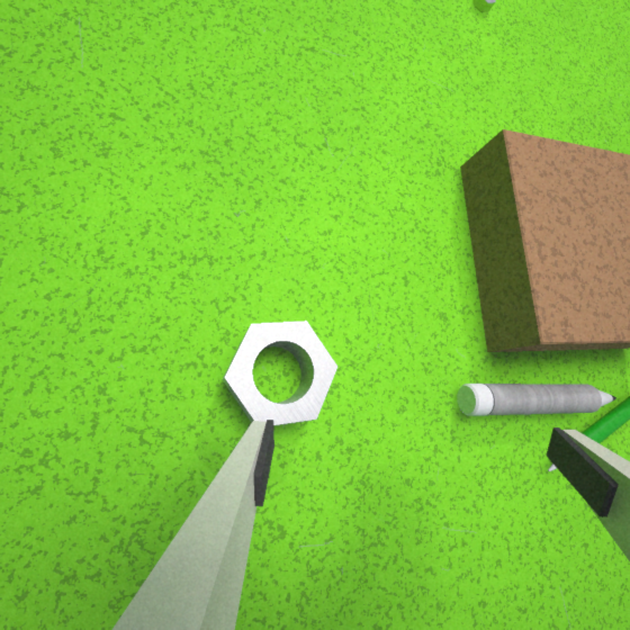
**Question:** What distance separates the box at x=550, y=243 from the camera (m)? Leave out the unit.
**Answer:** 0.177

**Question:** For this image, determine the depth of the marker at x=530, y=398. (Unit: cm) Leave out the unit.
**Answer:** 17.8

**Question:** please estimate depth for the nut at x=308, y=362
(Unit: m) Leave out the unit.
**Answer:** 0.149

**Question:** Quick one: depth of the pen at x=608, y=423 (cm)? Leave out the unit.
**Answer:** 19.9

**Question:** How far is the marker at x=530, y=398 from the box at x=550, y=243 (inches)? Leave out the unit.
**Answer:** 3.0

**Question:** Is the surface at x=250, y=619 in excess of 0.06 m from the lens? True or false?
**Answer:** true

